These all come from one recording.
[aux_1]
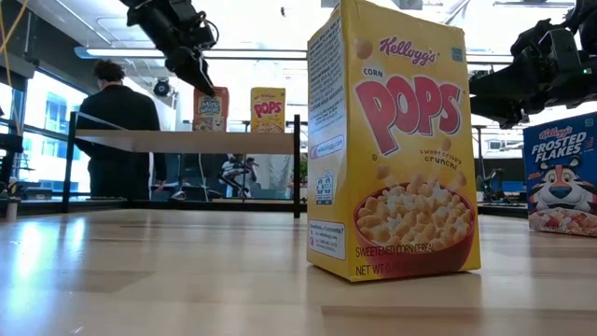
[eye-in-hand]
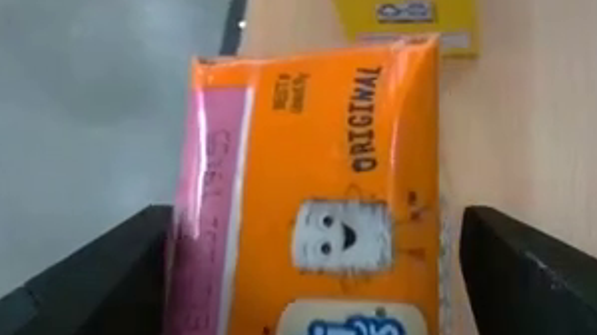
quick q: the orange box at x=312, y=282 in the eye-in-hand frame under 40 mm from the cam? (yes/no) no
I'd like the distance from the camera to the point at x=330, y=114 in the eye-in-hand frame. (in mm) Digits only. 93
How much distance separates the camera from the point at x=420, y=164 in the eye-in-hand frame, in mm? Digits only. 89
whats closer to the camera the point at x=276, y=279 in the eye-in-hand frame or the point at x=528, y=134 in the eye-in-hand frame point at x=276, y=279 in the eye-in-hand frame
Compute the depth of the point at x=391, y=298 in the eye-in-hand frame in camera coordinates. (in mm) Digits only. 84
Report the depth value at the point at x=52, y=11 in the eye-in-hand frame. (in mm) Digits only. 1654
